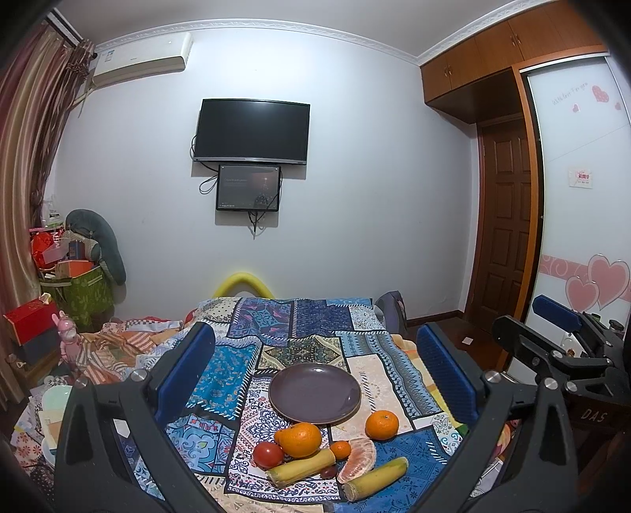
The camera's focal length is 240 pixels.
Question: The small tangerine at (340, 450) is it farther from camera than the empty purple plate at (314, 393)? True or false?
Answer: false

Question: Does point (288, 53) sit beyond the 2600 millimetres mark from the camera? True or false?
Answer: false

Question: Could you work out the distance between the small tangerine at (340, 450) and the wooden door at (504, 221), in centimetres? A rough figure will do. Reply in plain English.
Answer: The straight-line distance between the small tangerine at (340, 450) and the wooden door at (504, 221) is 219 centimetres.

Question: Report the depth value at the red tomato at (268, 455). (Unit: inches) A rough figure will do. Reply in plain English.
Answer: From the lens, the red tomato at (268, 455) is about 10 inches away.

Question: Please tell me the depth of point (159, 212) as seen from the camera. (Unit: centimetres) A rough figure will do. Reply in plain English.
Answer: The camera sees point (159, 212) at a depth of 132 centimetres.

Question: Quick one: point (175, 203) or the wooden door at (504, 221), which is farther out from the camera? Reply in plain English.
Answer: Of the wooden door at (504, 221) and point (175, 203), the camera is farther from the wooden door at (504, 221).

